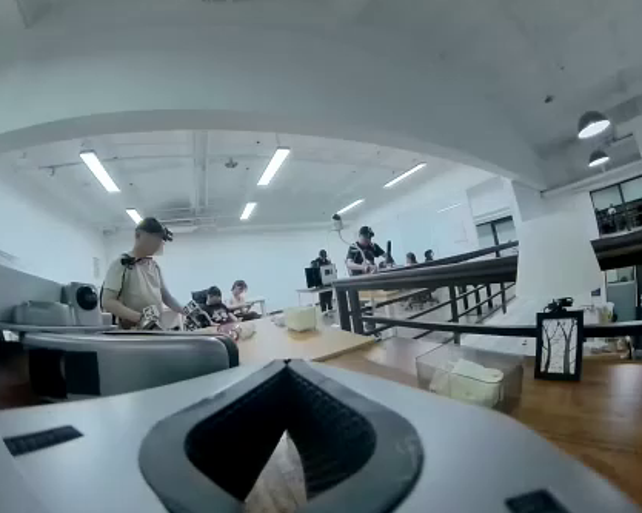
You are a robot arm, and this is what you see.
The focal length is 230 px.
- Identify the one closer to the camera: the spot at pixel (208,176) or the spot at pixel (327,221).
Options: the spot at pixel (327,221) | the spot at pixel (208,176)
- the spot at pixel (208,176)
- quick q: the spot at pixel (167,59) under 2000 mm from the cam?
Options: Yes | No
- Yes
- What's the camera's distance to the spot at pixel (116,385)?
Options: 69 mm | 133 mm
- 69 mm
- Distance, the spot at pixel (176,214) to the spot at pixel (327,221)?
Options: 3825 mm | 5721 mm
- 3825 mm
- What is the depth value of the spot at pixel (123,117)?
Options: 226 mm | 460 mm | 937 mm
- 937 mm
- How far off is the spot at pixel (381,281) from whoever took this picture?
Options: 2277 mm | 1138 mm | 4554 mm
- 1138 mm
